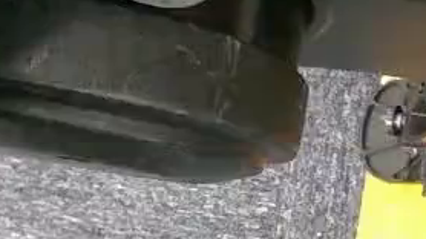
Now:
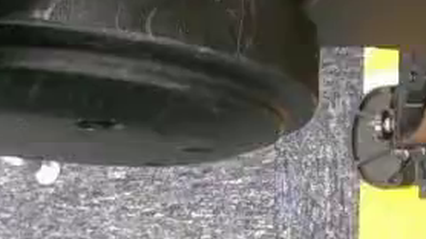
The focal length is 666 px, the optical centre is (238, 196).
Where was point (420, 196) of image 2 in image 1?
[423, 194]
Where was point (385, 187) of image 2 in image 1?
[389, 181]
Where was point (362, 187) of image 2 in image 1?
[367, 178]
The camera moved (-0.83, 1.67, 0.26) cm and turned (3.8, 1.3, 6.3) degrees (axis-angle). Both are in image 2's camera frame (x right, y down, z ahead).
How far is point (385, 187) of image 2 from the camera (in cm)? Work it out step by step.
Match in image 1: (389, 181)
Lens distortion: small
Corrected for the turn = (389, 181) rotated by (-3.8, -1.3, -6.3) degrees = (373, 209)
Shift in y = 209 − 187 = 22 px
Pixels from centre = 209 − 196 = 13 px
Depth = (focal length × move down − pixels from centre × move ahead) / shift = (666 × 1.67 − 13 × 0.26) / 22 = (1112.22 − 3.38) / 22 = 1108.84 / 22 = 50.4 cm
